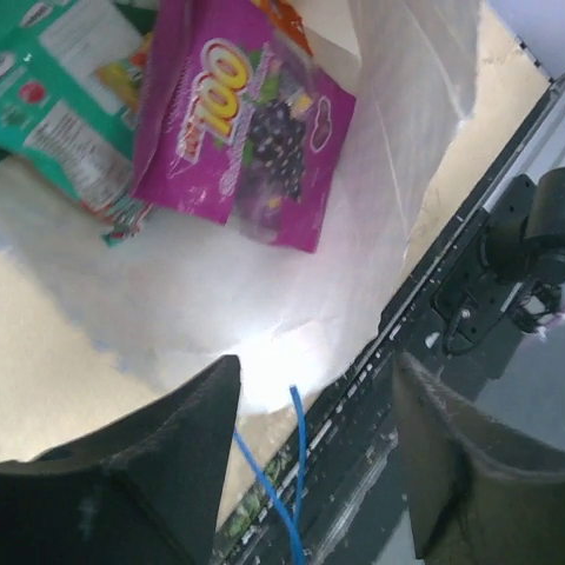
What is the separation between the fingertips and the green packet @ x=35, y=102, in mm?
about 255 millimeters

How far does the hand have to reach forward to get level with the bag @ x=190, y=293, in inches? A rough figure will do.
about 7 inches

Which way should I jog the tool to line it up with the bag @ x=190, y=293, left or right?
left

